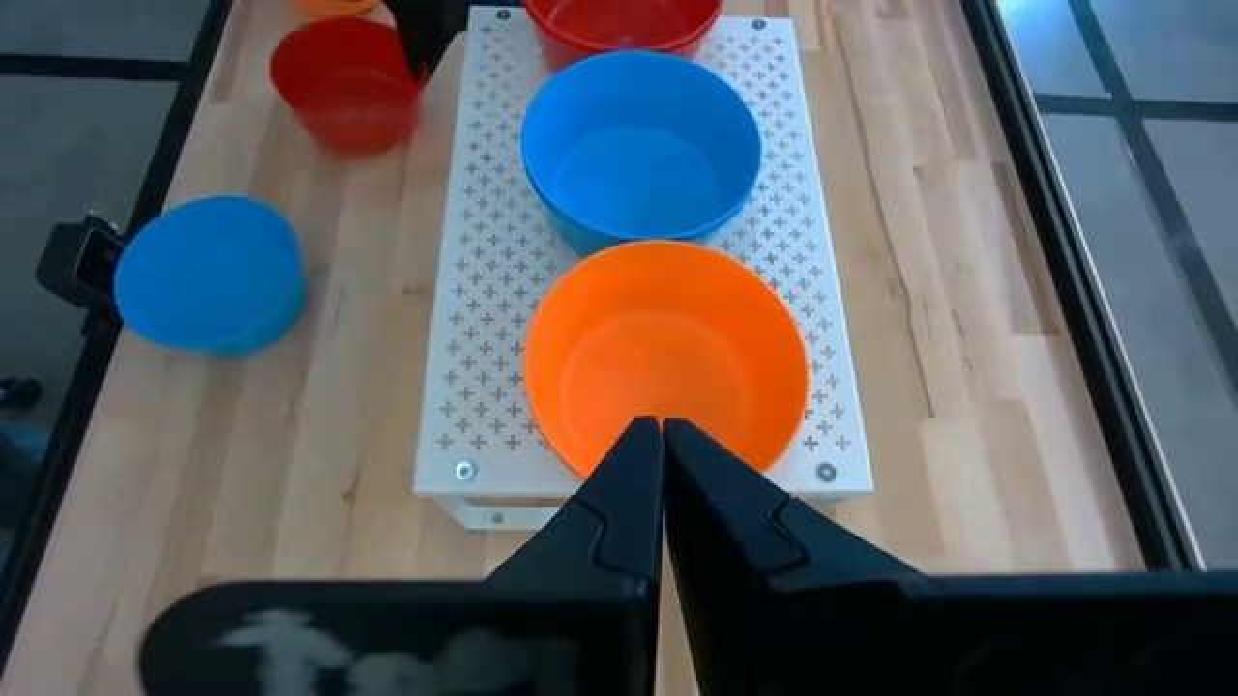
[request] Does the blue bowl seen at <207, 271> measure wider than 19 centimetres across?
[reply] no
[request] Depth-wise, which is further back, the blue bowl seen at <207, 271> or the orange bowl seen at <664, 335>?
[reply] the blue bowl
